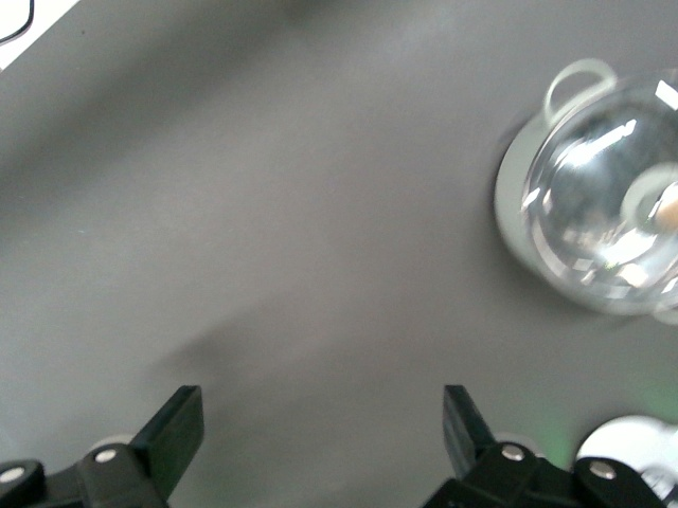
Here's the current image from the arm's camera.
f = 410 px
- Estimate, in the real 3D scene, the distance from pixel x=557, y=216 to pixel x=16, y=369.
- 90.9 cm.
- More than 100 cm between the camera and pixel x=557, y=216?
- No.
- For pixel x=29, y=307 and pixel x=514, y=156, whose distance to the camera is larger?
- Pixel x=29, y=307.
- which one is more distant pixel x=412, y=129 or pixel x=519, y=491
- Pixel x=412, y=129.
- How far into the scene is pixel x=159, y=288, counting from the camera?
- 64.8 cm.
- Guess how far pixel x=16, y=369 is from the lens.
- 71.5 cm.
